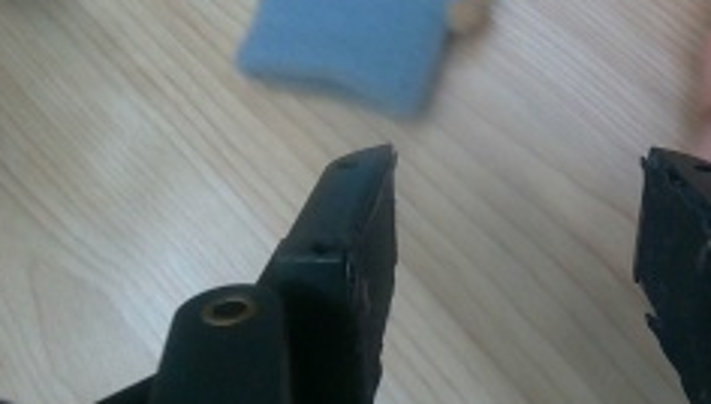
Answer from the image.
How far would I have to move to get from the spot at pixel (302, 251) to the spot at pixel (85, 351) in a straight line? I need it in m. Best guess: 0.138 meters.
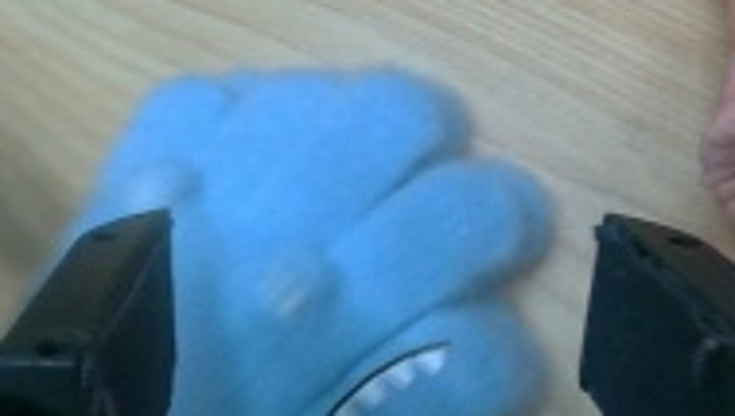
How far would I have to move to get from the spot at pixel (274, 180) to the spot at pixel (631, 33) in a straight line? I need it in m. Best guess: 0.076 meters.
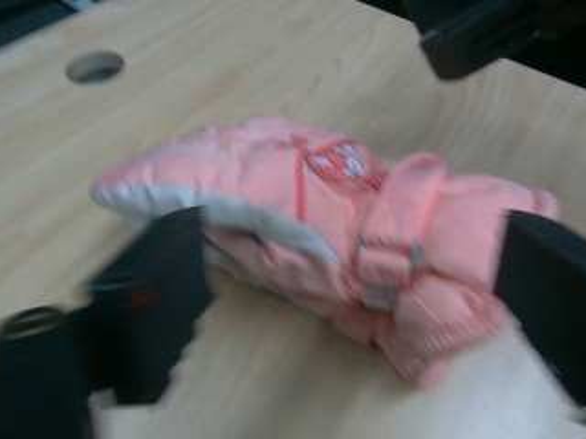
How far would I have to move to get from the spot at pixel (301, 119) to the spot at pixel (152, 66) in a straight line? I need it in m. Best guess: 0.149 meters.
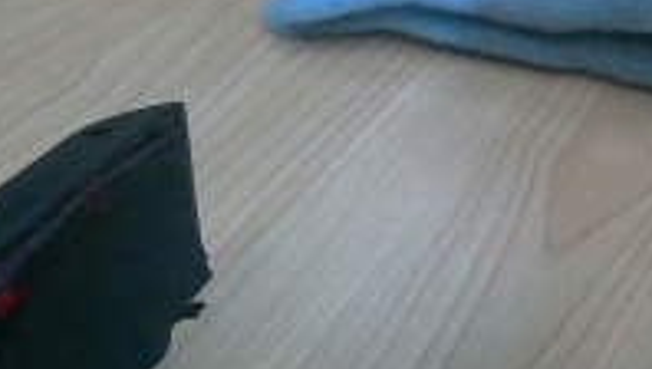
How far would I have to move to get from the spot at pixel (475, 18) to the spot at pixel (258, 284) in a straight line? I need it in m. Best guess: 0.089 meters.
